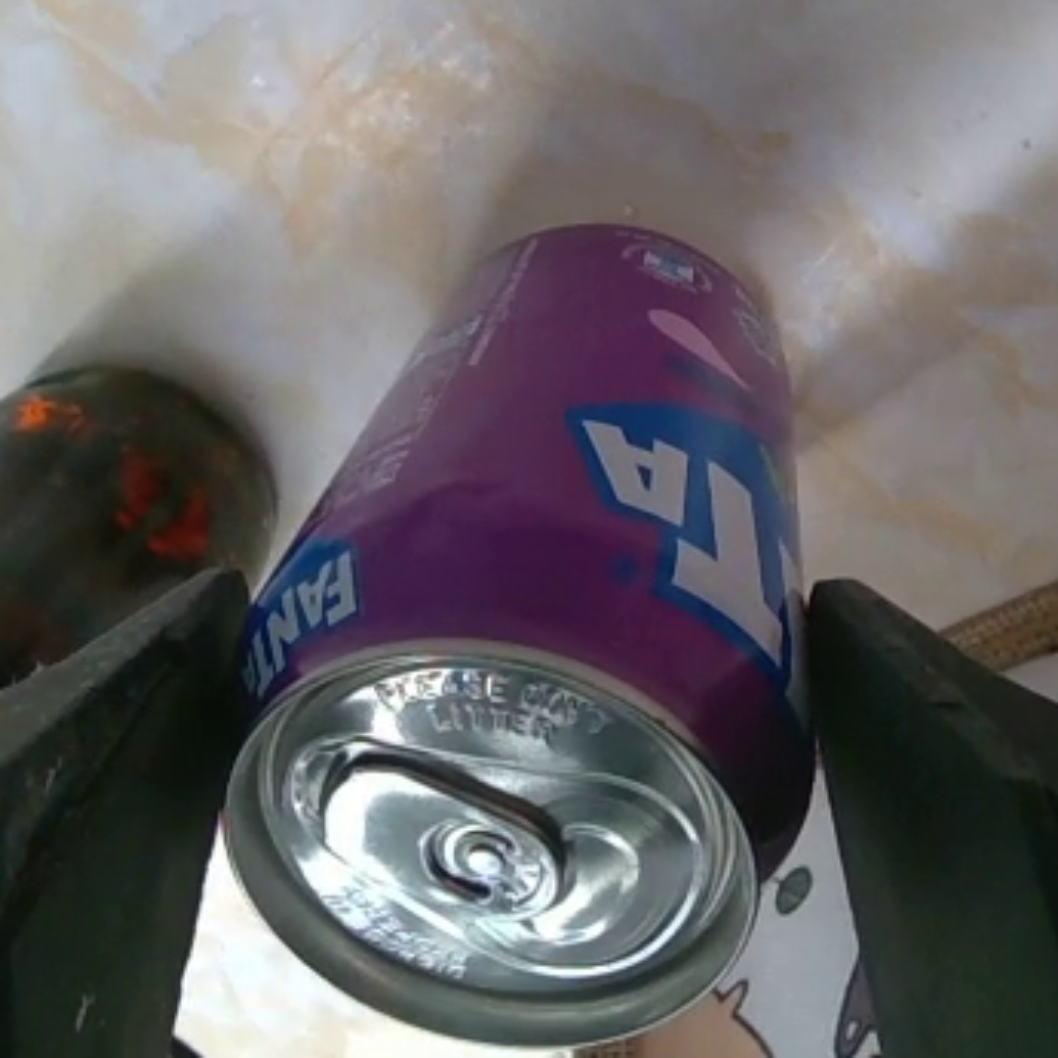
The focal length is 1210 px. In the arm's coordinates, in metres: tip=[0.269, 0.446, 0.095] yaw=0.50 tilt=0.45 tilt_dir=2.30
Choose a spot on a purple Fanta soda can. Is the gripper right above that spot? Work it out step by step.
Purple Fanta soda can: pixel (519, 792)
Going straight down, the gripper lands at: (534, 574)
Offset right in the picture: about 0.003 m
Offset up in the picture: about -0.001 m
Picture right, in the arm's axes = (cos(yaw), sin(yaw)) = (cos(0.50), sin(0.50)) = (0.878, 0.479)
Picture up, in the arm's axes = (-sin(yaw), cos(yaw)) = (-0.479, 0.878)
Move = offset right * picture right + offset up * picture up = 0.003 * (0.878, 0.479) + (-0.001) * (-0.479, 0.878) = (0.003, 0.001) m
Goal = tip + move = (0.269, 0.446) + (0.003, 0.001) = (0.272, 0.447) m
Distance to move = sqrt(0.003^2 + 0.001^2) = 0.003 m
Lined up (within 0.02 m)? 0.003 < 0.02, so yes
